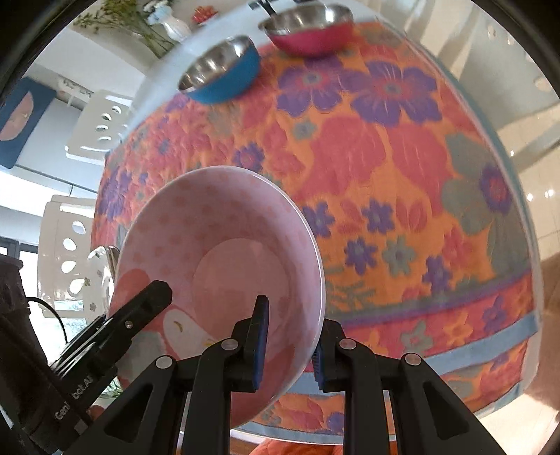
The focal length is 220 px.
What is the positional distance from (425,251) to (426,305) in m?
0.040

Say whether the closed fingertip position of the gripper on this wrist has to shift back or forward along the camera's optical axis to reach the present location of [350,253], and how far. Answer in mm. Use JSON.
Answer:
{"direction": "forward", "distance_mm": 27}

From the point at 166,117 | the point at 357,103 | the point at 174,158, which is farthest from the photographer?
the point at 166,117

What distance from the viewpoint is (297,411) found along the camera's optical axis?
153mm

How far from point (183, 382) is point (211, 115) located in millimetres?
308

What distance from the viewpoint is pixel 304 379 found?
15.3 centimetres

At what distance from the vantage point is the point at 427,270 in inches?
5.15

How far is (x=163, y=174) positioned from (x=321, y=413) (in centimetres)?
34.9

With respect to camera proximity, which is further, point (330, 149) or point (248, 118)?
point (248, 118)

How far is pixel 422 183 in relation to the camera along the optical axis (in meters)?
0.139

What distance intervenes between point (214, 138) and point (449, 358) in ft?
1.093

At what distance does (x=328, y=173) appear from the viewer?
0.564 ft

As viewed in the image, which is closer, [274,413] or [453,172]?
[453,172]

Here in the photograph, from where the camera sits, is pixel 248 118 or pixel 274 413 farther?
pixel 248 118

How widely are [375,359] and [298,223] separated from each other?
0.066m

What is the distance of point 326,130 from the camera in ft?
0.585

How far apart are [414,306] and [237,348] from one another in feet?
0.415

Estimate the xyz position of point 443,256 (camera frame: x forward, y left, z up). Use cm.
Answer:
(12.7, -11.9, -0.6)

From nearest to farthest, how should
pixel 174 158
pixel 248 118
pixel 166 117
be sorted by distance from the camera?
pixel 248 118, pixel 174 158, pixel 166 117

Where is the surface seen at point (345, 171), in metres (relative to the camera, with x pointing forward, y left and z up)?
(0.166, -0.054, 0.064)

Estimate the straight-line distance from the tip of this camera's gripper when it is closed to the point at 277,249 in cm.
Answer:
3.8

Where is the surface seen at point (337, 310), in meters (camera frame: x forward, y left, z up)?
(0.153, -0.042, -0.047)

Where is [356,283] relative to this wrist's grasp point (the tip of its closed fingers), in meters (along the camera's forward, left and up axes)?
(0.022, -0.054, 0.011)

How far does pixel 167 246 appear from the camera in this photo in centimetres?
14.0

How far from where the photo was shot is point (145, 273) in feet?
0.429

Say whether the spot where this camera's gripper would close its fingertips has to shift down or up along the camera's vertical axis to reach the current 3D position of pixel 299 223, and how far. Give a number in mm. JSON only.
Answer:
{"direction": "up", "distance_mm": 48}

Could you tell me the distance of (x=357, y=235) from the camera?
0.156 m
